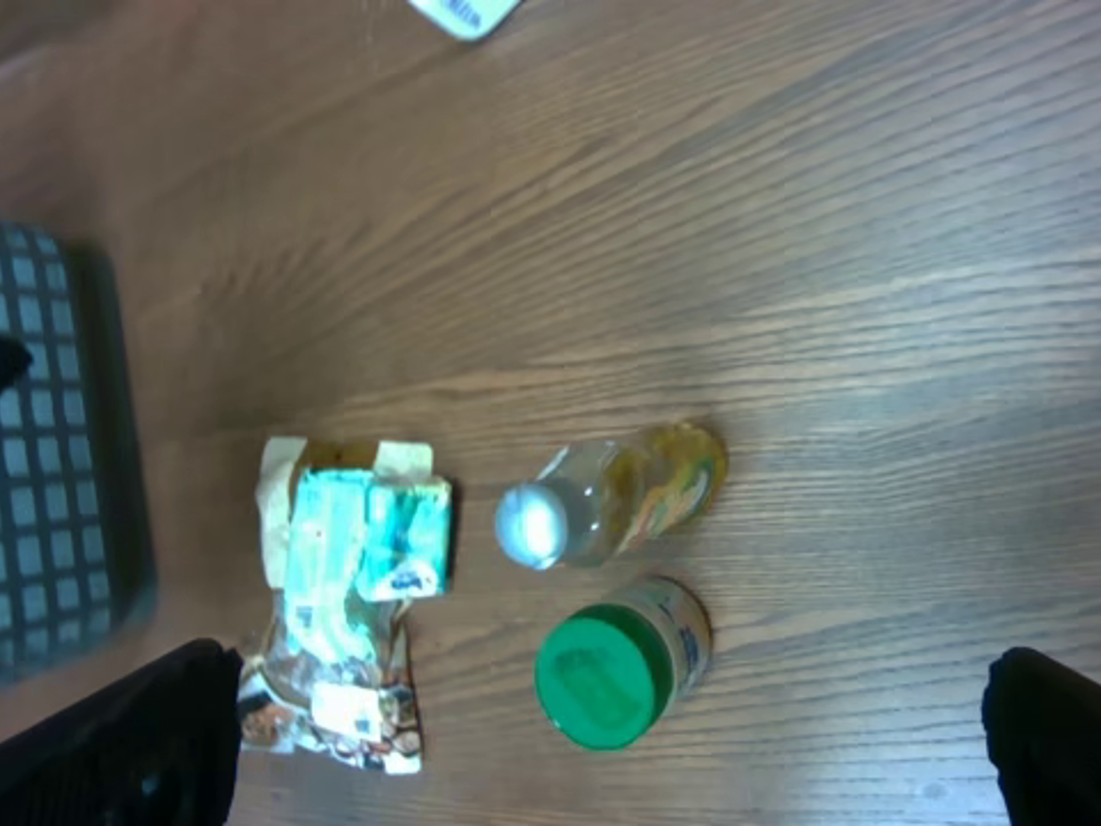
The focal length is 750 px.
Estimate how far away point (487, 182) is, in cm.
47.0
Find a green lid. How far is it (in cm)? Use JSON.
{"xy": [604, 668], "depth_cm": 35.2}
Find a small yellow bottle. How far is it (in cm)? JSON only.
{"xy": [629, 485], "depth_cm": 30.3}
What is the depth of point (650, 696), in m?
0.343
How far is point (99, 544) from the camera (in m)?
0.585
